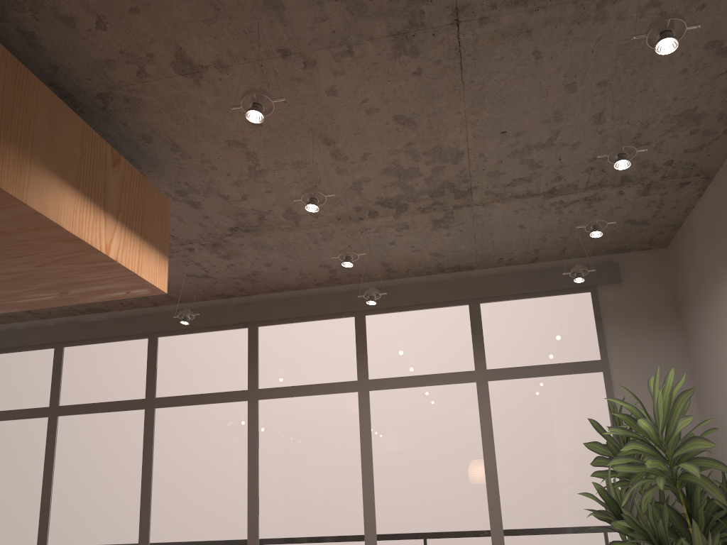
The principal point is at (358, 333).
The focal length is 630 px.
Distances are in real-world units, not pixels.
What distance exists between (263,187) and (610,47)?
6.95 ft

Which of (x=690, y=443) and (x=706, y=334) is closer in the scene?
(x=690, y=443)

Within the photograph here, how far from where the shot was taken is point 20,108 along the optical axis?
248 cm

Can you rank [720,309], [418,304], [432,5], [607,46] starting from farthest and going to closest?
[418,304], [720,309], [607,46], [432,5]

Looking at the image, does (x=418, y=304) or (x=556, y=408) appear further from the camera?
(x=418, y=304)

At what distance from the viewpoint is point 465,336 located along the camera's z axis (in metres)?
5.41

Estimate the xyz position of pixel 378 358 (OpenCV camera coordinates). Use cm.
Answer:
(17, 22, 552)

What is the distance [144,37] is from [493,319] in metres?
3.60

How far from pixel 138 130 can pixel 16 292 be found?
109 centimetres

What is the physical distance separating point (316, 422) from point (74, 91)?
3301mm

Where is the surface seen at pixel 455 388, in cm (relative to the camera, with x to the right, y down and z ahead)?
(82, 47, 532)

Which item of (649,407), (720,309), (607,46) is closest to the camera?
(607,46)

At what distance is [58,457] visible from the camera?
5.92m

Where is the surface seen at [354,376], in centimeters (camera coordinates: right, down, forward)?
(-4, 38, 553)

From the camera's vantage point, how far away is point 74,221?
2.75 meters

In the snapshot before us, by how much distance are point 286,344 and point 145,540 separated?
2.12 meters

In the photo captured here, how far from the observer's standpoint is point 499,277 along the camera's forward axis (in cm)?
544

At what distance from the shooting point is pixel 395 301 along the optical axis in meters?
5.58

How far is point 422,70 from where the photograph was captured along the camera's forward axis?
2975 mm

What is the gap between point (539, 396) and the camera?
5157mm

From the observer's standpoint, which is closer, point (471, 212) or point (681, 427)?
point (681, 427)

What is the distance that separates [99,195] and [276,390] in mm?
2954

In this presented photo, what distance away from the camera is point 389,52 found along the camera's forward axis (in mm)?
2844
